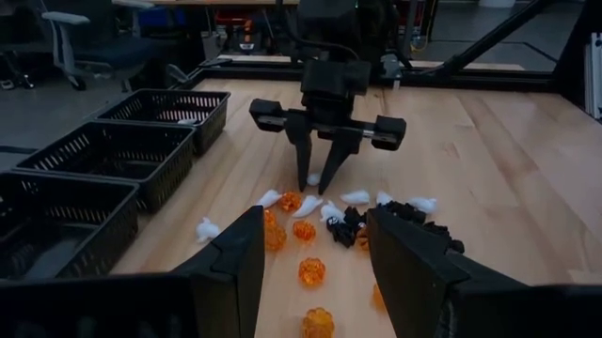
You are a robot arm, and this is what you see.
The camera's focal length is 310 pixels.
(1) How far forward until the jaws are level with the black basket at (138, 154) in cm?
Solution: Approx. 28.9 cm.
(2) How far does the black basket at (138, 154) sit to either side of the jaws in cm?
Solution: 23.0 cm left.
